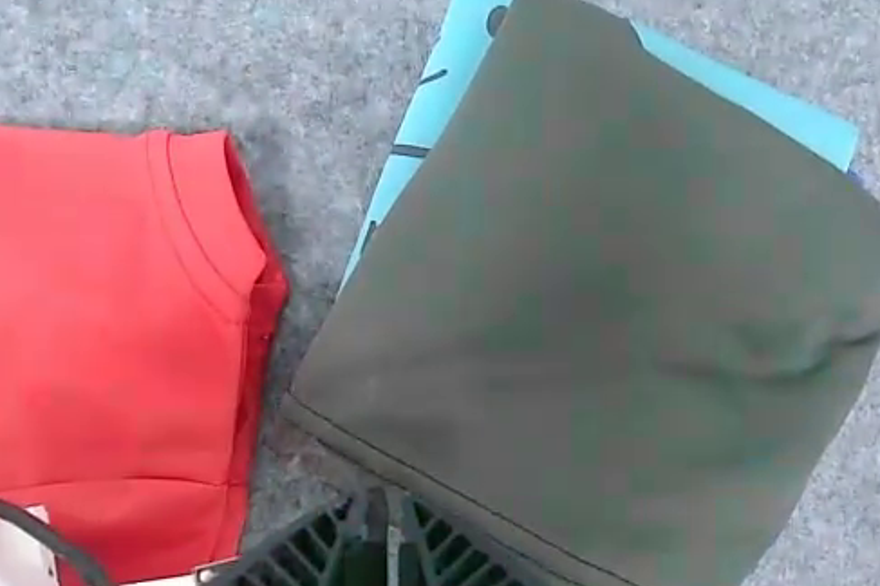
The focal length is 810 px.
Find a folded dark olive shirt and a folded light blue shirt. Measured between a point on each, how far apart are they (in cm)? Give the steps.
Folded dark olive shirt: at (609, 326), depth ≈ 25.9 cm
Folded light blue shirt: at (467, 33), depth ≈ 26.8 cm
Gap across the image ≈ 10.7 cm
Depth gap = 26.8 − 25.9 = 0.9 cm
Distance = √(gap across the image² + depth gap²) = √(10.7² + 0.9²) = 10.7 cm
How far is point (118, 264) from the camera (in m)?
0.26
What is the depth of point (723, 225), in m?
0.26
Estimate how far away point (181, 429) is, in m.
0.26
